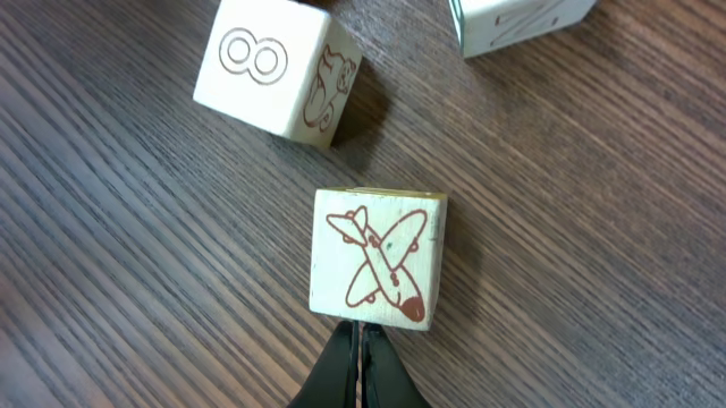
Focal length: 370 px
How far away from the viewer does pixel 634,317 sit? Maybe 0.097 m.
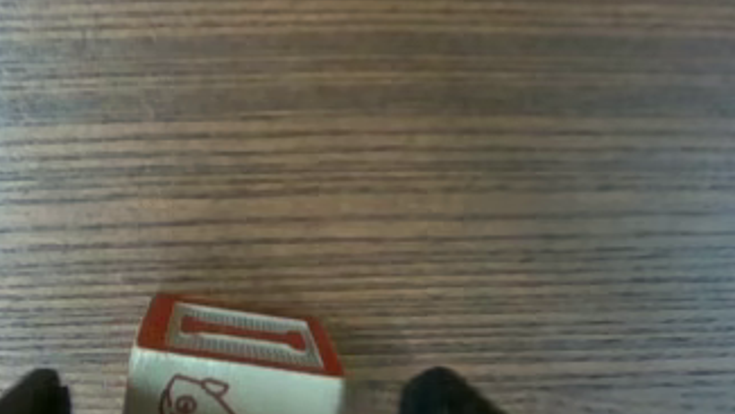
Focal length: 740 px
How far away from the viewer does pixel 654,297 sit? Maybe 0.145 m.
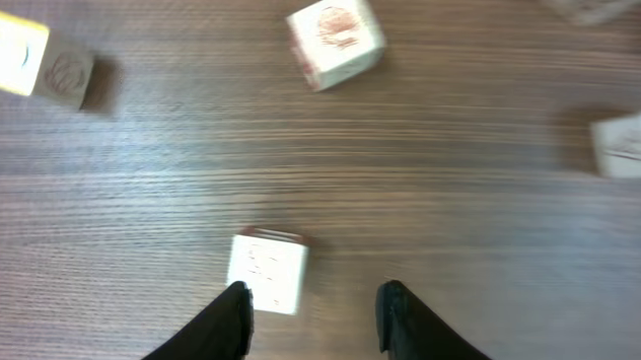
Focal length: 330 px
How far away from the viewer does pixel 282,120 sit? Maybe 0.173 m.
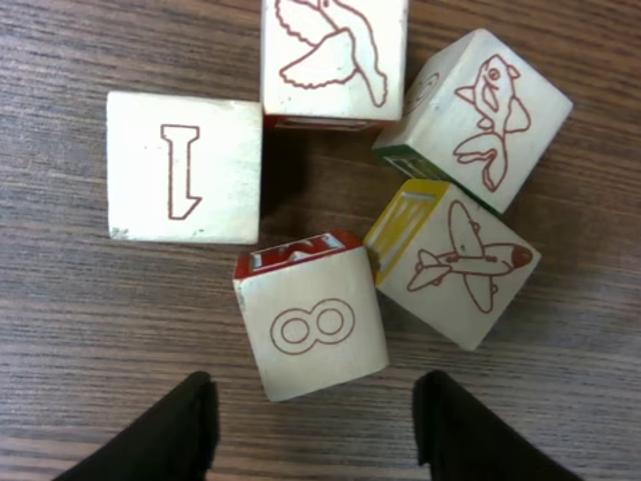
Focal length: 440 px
How far away from the viewer does pixel 238,201 sit? Maybe 0.090 m.
